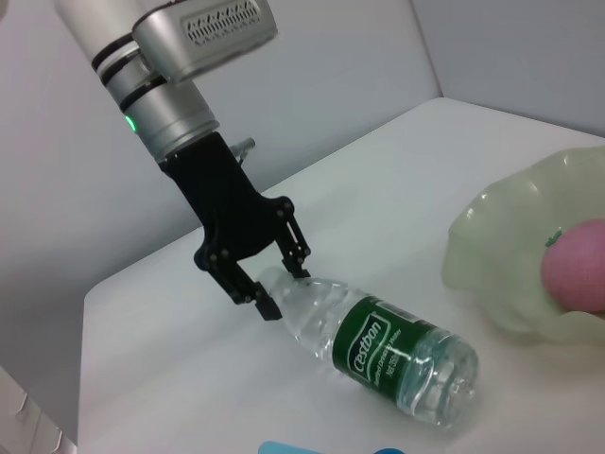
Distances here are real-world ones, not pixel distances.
Operator: Now find how far point (50, 277) is from point (56, 324).
Robot: 76 mm
Operator: Tell me the distance between point (155, 364) and point (198, 300).
Robot: 98 mm
Operator: Say the depth of point (155, 364).
Robot: 580 mm
